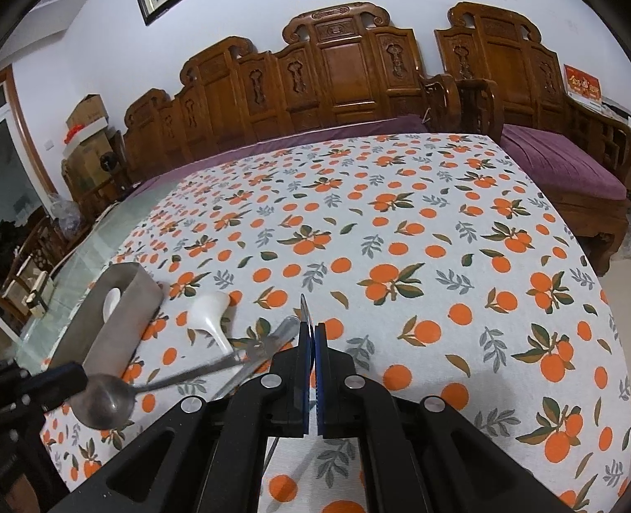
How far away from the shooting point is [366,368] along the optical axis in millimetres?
170

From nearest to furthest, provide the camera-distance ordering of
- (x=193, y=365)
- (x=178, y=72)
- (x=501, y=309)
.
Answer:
(x=501, y=309), (x=193, y=365), (x=178, y=72)

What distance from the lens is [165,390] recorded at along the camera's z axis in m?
0.188

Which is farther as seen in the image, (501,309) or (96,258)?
(96,258)

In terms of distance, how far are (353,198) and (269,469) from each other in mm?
324

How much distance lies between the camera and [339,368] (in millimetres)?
87

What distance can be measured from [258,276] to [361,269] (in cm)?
11.2

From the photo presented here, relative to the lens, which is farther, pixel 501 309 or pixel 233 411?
pixel 501 309

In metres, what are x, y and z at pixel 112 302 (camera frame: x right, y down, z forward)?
(-0.304, 0.065, 0.287)

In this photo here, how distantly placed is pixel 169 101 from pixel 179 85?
131 mm

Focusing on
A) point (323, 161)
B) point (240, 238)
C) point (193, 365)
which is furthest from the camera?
point (323, 161)

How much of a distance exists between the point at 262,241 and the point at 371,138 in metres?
0.377

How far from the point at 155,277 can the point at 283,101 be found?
1.117 meters

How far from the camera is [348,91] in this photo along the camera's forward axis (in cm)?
99.3

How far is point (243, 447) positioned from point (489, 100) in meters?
0.771

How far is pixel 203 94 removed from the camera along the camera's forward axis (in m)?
1.167

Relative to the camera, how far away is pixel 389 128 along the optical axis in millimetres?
893

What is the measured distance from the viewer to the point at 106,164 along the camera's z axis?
4.200 ft

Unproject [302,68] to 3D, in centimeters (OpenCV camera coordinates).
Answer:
(-5.9, -91.3, 98.8)

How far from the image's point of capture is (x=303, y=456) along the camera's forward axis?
13.1cm

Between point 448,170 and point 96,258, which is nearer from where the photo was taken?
point 448,170

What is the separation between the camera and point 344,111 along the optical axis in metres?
1.048

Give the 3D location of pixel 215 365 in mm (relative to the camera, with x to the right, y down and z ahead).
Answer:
(-89, 97, 200)
